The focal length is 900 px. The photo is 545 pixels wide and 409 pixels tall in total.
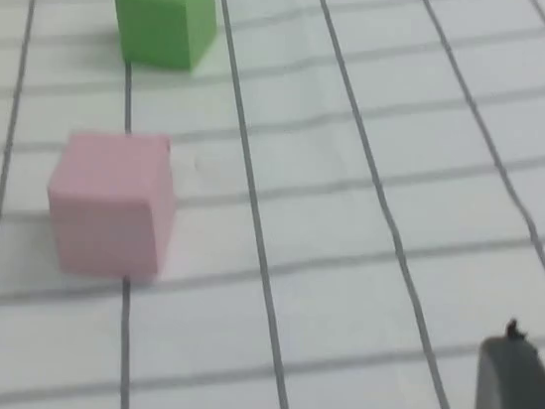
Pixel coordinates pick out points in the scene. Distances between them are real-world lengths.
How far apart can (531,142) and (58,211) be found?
187 millimetres

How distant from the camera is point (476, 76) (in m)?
0.394

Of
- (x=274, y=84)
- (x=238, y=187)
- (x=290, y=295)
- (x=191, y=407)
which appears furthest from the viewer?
(x=274, y=84)

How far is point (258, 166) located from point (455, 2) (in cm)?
15.0

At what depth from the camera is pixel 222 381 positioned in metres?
0.282

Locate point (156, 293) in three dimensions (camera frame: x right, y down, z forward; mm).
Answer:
(-40, 31, 309)

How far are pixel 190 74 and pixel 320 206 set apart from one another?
10.3 cm

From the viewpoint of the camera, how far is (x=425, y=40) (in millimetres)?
416

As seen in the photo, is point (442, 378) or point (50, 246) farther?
point (50, 246)

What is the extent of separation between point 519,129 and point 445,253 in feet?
0.257

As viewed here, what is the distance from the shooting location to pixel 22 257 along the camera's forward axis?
32.3 centimetres

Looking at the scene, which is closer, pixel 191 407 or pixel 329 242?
pixel 191 407

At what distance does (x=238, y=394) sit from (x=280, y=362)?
1.8 centimetres

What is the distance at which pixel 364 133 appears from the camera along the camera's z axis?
14.52 inches

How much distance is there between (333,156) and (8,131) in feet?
0.448

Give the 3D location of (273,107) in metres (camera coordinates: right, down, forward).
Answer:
(0.000, -0.041, 0.383)

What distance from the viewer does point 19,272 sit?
317 mm

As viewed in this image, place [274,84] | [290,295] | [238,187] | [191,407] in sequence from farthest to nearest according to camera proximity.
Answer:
[274,84], [238,187], [290,295], [191,407]

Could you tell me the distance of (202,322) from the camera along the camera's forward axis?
30.0 centimetres

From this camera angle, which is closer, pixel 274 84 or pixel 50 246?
pixel 50 246

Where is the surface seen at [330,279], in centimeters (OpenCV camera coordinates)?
(2.0, 2.6, 31.1)

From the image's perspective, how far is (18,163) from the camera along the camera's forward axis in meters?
0.361

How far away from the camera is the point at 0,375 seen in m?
0.286
